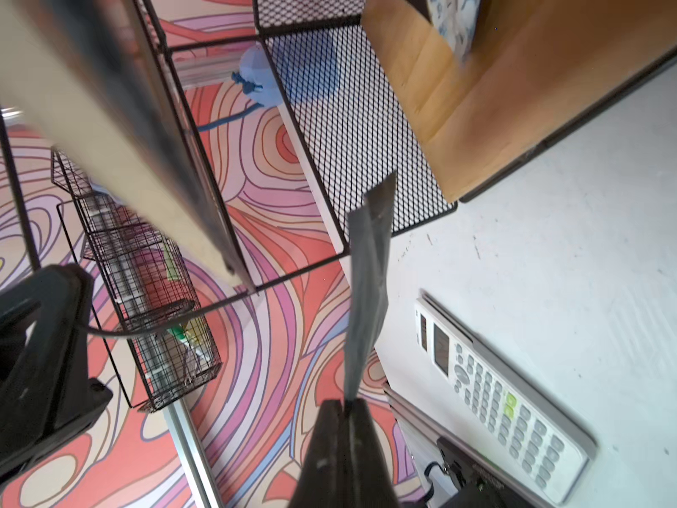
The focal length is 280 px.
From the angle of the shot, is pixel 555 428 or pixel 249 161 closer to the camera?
pixel 555 428

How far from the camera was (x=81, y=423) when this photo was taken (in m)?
0.176

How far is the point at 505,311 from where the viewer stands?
20.3 centimetres

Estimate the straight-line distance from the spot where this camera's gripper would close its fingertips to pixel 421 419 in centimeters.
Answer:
41.7

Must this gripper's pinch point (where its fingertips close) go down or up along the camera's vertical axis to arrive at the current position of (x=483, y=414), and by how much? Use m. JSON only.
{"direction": "down", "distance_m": 0.084}

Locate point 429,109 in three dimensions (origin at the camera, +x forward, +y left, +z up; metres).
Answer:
(0.184, -0.060, 0.089)

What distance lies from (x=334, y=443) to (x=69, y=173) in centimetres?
69.4

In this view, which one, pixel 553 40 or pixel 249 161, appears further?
pixel 249 161

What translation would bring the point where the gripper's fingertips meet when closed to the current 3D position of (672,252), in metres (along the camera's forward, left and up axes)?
(0.012, -0.129, 0.051)

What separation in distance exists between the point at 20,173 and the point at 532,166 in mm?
795

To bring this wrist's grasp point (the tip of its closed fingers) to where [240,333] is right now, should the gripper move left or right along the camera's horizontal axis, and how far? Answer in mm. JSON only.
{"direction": "left", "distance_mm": 200}

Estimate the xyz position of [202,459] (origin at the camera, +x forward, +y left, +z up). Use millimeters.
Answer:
(510, 237, -334)

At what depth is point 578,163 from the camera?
12.7 cm

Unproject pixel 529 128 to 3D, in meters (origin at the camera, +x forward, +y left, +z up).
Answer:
(0.129, -0.090, 0.055)

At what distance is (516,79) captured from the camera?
0.127 meters

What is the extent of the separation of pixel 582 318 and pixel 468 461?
0.263 meters

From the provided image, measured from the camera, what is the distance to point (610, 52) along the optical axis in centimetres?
9.5

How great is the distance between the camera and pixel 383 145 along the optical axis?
0.206 metres

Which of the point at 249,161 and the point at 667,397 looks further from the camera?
the point at 249,161

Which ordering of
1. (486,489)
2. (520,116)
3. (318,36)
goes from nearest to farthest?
(520,116), (318,36), (486,489)

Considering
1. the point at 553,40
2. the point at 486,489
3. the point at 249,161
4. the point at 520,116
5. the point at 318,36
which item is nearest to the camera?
the point at 553,40

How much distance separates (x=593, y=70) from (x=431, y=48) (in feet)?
0.297

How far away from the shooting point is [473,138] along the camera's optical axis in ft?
0.523

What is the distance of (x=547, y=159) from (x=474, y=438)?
0.294 metres

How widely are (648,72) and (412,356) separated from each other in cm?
35.8

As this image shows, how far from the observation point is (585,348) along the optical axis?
0.505ft

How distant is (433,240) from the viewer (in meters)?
0.257
